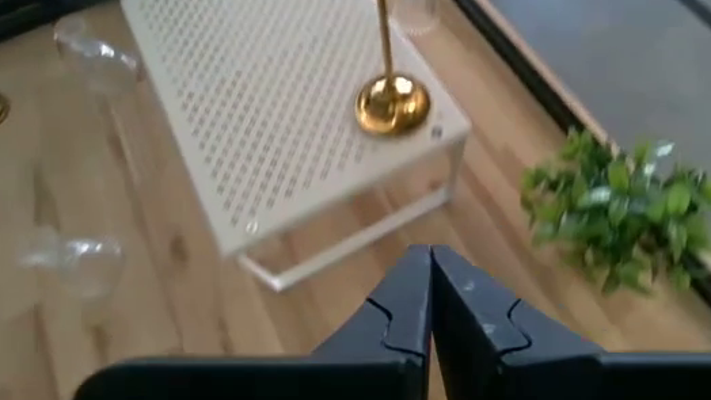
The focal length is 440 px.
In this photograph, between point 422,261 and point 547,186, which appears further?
point 547,186

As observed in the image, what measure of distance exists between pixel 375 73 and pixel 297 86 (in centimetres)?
7.2

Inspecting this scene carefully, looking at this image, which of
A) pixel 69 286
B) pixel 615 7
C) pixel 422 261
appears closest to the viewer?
pixel 422 261

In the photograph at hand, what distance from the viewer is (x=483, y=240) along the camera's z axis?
19.06 inches

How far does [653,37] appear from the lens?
151.8 cm

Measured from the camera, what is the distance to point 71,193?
0.57 metres

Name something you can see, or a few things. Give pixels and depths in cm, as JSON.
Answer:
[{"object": "gold holder", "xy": [391, 98], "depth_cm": 37.2}]

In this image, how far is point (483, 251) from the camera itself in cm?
48.0

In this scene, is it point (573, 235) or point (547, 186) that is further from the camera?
point (547, 186)

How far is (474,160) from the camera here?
1.714ft

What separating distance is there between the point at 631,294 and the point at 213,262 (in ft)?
1.50

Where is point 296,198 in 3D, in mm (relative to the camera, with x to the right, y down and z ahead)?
(-47, -1, 361)

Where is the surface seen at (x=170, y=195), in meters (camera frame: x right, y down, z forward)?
(-0.224, -0.006, 0.555)

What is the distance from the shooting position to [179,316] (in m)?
0.50

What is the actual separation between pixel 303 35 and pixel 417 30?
24.2 centimetres

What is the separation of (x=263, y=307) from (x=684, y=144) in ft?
4.89

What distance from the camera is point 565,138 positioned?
51.8 cm

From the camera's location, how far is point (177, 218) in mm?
541
